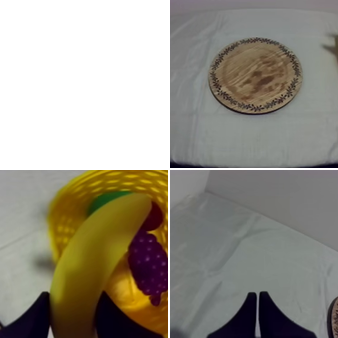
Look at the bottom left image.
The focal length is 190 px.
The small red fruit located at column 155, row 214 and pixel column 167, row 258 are 2.6 inches apart.
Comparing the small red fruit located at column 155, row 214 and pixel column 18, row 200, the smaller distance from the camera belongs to the small red fruit located at column 155, row 214.
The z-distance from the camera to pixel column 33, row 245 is 12.2 inches.
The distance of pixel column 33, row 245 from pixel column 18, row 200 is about 3.4 inches.
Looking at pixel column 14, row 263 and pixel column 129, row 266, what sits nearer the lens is pixel column 129, row 266.
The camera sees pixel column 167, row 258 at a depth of 9.8 inches.
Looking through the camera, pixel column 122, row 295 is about 11.1 inches away.
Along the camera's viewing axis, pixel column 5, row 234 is 12.4 inches out.
